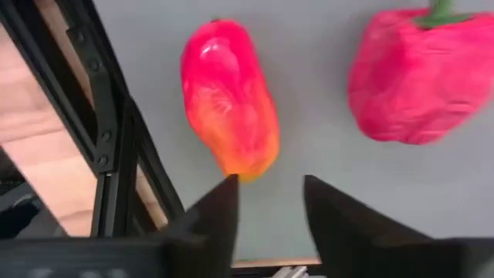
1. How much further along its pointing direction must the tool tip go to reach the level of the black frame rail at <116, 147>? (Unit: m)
0.076 m
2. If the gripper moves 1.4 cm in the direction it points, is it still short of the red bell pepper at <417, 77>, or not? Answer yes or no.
yes
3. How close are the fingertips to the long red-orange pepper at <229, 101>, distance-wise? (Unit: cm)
5.8 cm
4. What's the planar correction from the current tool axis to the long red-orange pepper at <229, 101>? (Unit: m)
0.022 m to the left, then 0.028 m up
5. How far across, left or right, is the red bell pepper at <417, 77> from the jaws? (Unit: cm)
7.0 cm to the right
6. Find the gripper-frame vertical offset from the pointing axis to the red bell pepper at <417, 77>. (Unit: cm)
4.4 cm up
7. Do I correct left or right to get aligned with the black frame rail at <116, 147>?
left
